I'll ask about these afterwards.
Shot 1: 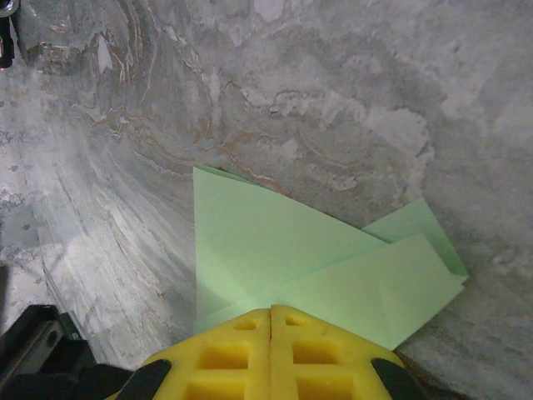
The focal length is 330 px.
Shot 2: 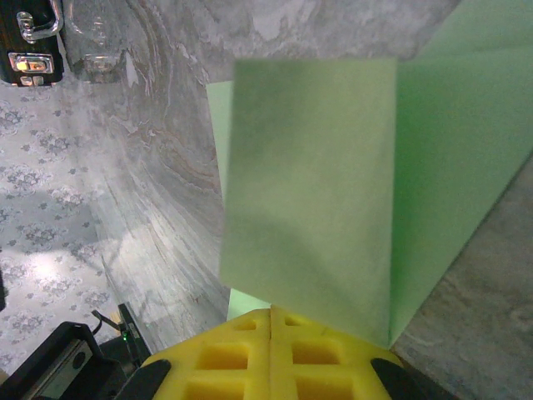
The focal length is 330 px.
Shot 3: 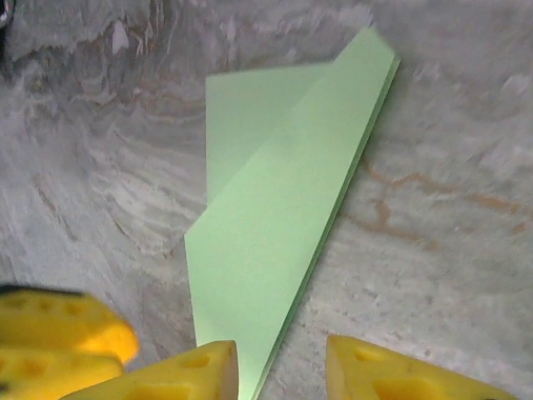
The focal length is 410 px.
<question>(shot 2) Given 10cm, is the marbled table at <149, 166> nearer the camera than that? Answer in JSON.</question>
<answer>{"answer": false}</answer>
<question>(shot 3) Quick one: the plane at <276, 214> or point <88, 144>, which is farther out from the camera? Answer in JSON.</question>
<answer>{"answer": "point <88, 144>"}</answer>
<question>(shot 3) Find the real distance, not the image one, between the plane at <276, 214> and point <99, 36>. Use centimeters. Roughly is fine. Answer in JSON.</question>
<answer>{"answer_cm": 19}</answer>
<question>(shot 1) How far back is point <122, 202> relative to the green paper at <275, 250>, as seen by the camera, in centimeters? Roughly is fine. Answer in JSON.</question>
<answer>{"answer_cm": 10}</answer>
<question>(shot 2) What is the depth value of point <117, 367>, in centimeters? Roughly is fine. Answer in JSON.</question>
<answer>{"answer_cm": 14}</answer>
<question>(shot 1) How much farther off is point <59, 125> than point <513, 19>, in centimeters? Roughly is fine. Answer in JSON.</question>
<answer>{"answer_cm": 24}</answer>
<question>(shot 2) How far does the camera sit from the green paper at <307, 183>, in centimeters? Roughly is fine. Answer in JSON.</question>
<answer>{"answer_cm": 7}</answer>
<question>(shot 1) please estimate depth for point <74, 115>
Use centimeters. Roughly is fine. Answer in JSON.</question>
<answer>{"answer_cm": 24}</answer>
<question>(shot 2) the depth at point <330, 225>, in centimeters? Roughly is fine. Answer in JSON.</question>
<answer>{"answer_cm": 6}</answer>
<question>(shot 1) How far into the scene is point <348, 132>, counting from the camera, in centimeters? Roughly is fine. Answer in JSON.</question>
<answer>{"answer_cm": 7}</answer>
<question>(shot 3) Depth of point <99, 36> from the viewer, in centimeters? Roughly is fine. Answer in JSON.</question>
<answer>{"answer_cm": 26}</answer>
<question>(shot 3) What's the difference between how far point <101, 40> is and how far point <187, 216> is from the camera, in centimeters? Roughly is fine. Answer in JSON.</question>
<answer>{"answer_cm": 6}</answer>
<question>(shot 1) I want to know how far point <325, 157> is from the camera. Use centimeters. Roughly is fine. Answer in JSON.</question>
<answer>{"answer_cm": 7}</answer>
